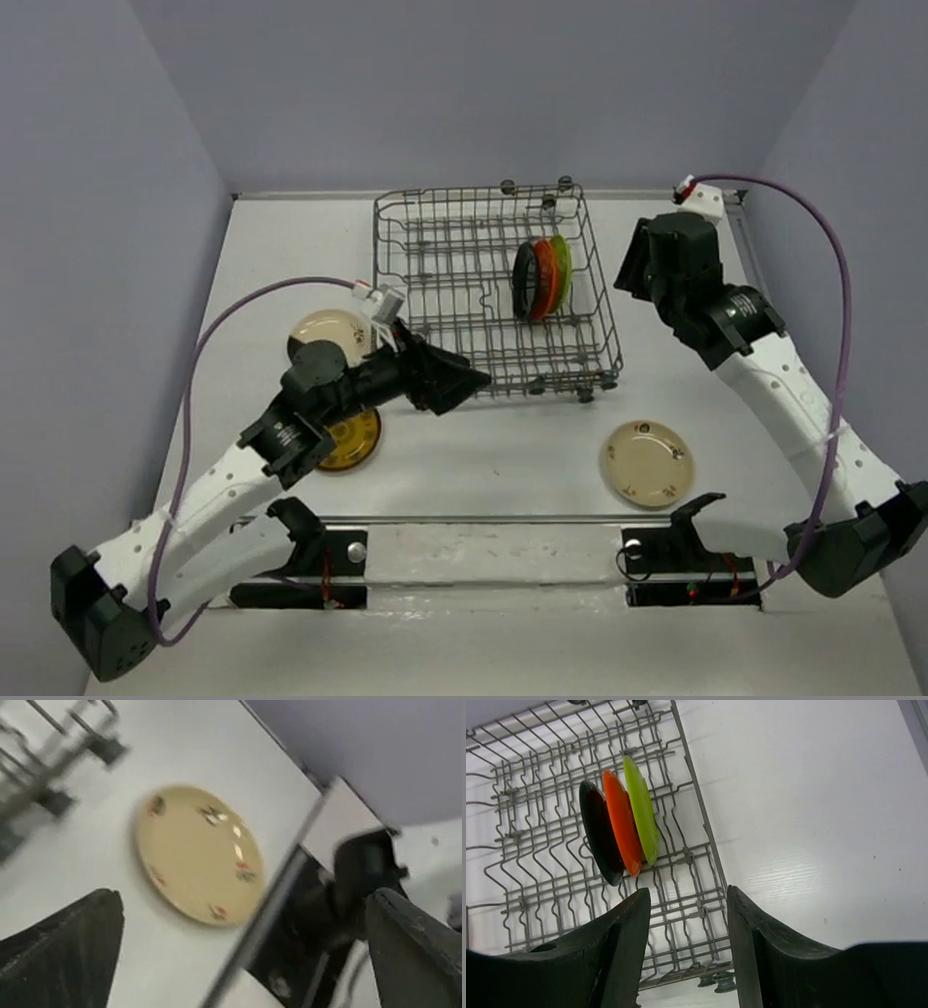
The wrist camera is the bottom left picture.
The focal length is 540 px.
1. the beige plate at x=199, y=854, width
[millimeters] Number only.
159
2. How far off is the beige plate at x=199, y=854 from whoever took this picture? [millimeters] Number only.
539
